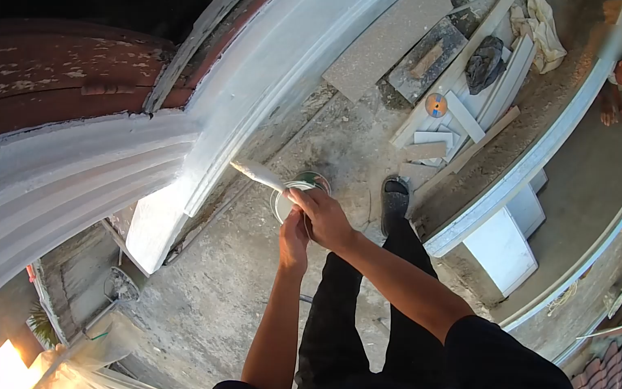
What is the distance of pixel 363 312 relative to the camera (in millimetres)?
1218

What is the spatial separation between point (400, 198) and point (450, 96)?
17.84 inches

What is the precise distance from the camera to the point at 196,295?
54.60 inches

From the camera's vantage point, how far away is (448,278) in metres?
1.05

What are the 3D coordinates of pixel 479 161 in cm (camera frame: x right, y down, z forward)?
(66.0, -12.9, 80.9)

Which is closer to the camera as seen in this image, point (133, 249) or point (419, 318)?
point (419, 318)

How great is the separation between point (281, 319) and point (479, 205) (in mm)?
725

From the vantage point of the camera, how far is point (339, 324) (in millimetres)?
585

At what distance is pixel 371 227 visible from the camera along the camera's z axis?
1041mm

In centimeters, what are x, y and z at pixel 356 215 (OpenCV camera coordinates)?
(19.0, 8.9, 103.3)

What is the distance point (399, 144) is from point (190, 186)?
73.3cm

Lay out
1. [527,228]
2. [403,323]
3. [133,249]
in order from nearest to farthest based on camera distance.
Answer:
[403,323] < [133,249] < [527,228]

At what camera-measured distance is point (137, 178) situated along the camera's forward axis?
367 mm

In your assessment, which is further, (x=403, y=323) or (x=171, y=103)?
(x=403, y=323)

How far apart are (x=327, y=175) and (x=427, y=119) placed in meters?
0.45

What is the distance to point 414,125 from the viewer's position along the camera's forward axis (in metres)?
0.85

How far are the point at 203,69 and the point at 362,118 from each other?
66.5 centimetres

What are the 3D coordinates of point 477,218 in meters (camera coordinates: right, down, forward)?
(0.580, 0.086, 0.724)

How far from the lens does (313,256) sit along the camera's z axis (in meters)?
1.14

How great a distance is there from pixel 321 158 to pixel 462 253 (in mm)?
758

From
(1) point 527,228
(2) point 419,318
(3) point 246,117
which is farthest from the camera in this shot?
(1) point 527,228

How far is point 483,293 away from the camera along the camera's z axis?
1.00 meters

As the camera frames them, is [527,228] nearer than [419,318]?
No
